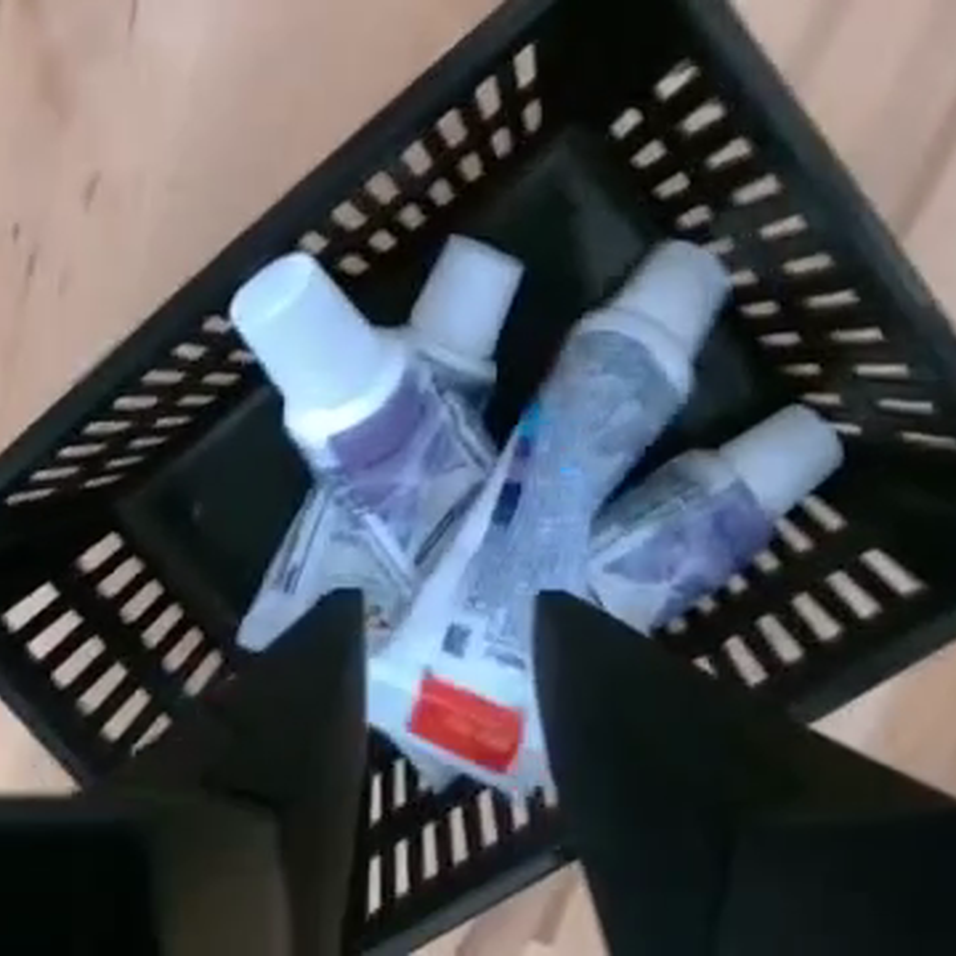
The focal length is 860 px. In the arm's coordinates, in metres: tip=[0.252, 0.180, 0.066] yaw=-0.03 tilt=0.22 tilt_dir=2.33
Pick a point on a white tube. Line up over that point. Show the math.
White tube: at (484, 598)
Spot straight below the gripper: (474, 544)
Offset right in the image ≈ 0.002 m
Offset up in the image ≈ -0.010 m
Image right, in the arm's axes = (cos(yaw), sin(yaw)) = (cos(-0.03), sin(-0.03)) = (1.000, -0.030)
Image up, in the arm's axes = (-sin(yaw), cos(yaw)) = (0.030, 1.000)
Move = offset right * image right + offset up * image up = 0.002 * (1.000, -0.030) + (-0.010) * (0.030, 1.000) = (0.002, -0.010) m
Goal = tip + move = (0.252, 0.180) + (0.002, -0.010) = (0.254, 0.170) m
Distance to move = sqrt(0.002^2 + (-0.010)^2) = 0.010 m
Lined up to begin with (within 0.02 m)? 0.010 < 0.02, so yes
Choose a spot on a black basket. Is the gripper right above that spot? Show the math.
Black basket: at (51, 574)
Spot straight below the gripper: (474, 544)
Offset right in the image ≈ -0.080 m
Offset up in the image ≈ -0.007 m
Image right, in the arm's axes = (cos(yaw), sin(yaw)) = (cos(-0.03), sin(-0.03)) = (1.000, -0.030)
Image up, in the arm's axes = (-sin(yaw), cos(yaw)) = (0.030, 1.000)
Move = offset right * image right + offset up * image up = -0.080 * (1.000, -0.030) + (-0.007) * (0.030, 1.000) = (-0.080, -0.005) m
Goal = tip + move = (0.252, 0.180) + (-0.080, -0.005) = (0.172, 0.175) m
Distance to move = sqrt((-0.080)^2 + (-0.005)^2) = 0.080 m
Lined up (within 0.02 m)? 0.080 >= 0.02, so no
